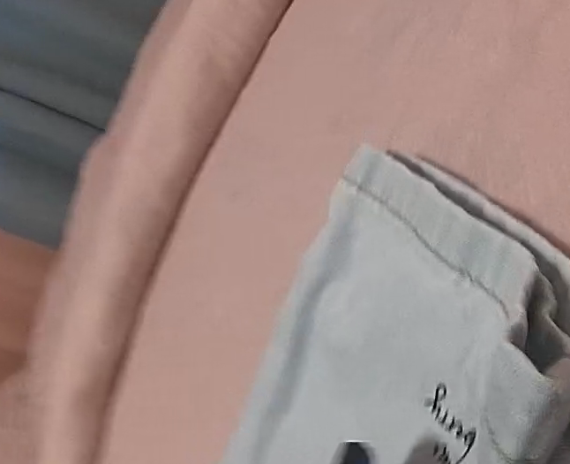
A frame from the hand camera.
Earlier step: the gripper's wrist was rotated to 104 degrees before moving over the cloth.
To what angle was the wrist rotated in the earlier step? The wrist was rotated to 104 degrees.
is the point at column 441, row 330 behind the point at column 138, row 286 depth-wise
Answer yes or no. No.
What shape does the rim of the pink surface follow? It follows a smooth curve.
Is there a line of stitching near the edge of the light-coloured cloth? Yes, there is.
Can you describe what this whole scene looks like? A pale grey-blue piece of fabric with a stitched hem and some dark cursive lettering lies on a smooth pink surface. The pink surface has a raised, rounded rim curving along the left side. Beyond the rim there is a dark blue-grey area and a bit of orange-brown.
